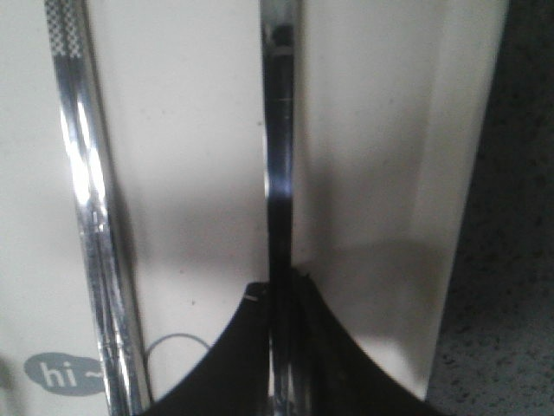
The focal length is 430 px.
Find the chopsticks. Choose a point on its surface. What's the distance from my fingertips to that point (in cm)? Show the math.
Where the fingertips would meet: at (285, 315), depth ≈ 11.7 cm
Chopsticks: at (91, 225), depth ≈ 12.5 cm
Forward = object depth - fingertip depth = 12.5 - 11.7 = 0.8 cm
Right of the fingertips ≈ -5.6 cm
Down from the fingertips ≈ -2.4 cm
Total distance = sqrt(forward^2 + right^2 + down^2) = sqrt(0.8^2 + (-5.6)^2 + (-2.4)^2) = 6.1 cm
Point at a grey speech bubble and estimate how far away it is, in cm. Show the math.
Pixel: (63, 375)
Edges: (24, 368), (102, 380)
Span in the image = sqrt((102 - 24)^2 + (380 - 368)^2) = 79 px
Real span ≈ 2.8 cm
Distance = focal length * real span / span in the image = 430 * 2.8 / 79 = 15.2 cm
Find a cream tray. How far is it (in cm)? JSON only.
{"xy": [191, 130], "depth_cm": 11.4}
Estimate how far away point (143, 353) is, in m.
0.14
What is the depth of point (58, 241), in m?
0.13
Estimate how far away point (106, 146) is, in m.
0.12
